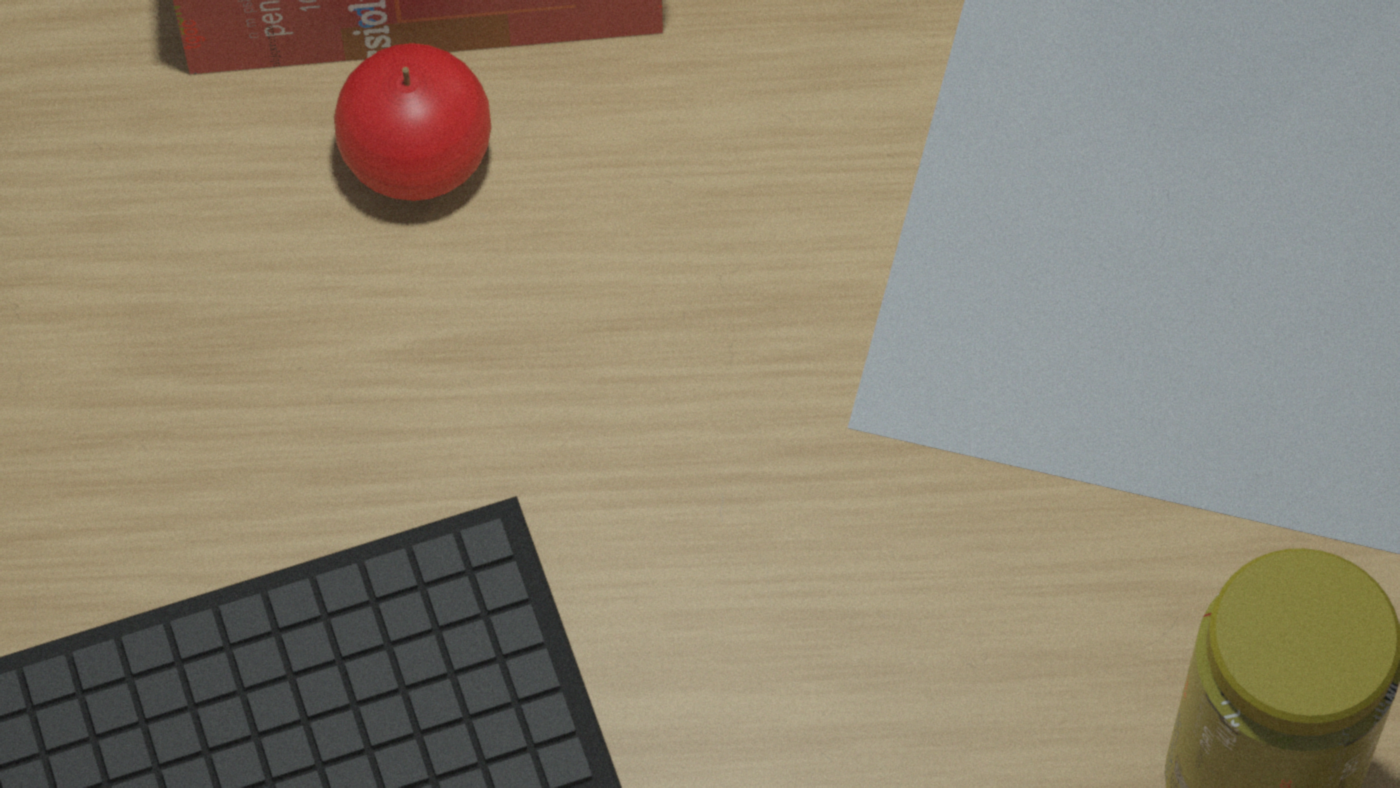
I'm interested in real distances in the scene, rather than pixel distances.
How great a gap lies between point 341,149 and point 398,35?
2.68 inches

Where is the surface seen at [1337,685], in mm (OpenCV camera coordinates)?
(215, 99, 1326)

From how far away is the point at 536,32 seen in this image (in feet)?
5.25

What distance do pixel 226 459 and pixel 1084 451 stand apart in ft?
1.09

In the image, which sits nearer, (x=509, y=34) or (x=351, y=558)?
(x=351, y=558)

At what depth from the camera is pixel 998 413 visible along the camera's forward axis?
152.9 cm

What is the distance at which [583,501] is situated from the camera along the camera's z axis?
4.966 feet

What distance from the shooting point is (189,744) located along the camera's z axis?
1.45 metres

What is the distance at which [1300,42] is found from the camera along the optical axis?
1607 millimetres

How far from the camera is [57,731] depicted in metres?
1.45

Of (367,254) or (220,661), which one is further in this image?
(367,254)

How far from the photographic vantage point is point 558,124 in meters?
1.59

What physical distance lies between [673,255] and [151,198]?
21.2cm

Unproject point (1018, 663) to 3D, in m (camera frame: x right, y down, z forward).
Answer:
(0.120, 0.102, 1.481)

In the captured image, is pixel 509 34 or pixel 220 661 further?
pixel 509 34

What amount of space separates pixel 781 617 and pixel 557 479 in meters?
0.10

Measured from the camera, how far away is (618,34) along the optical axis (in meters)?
1.61
